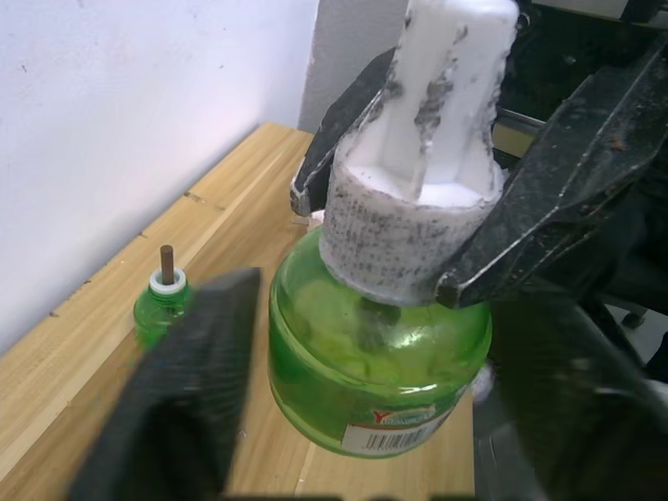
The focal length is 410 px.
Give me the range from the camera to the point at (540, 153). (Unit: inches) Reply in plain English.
The camera is separated from the point at (540, 153) by 2.6 inches.
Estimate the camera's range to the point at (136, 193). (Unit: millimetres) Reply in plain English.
The point at (136, 193) lies at roughly 350 millimetres from the camera.
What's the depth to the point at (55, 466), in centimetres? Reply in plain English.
In this image, the depth of the point at (55, 466) is roughly 20.6 centimetres.
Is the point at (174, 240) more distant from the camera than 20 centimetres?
Yep.
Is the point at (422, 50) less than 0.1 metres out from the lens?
Yep.
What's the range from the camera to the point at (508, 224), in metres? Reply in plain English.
The point at (508, 224) lies at roughly 0.063 metres from the camera.
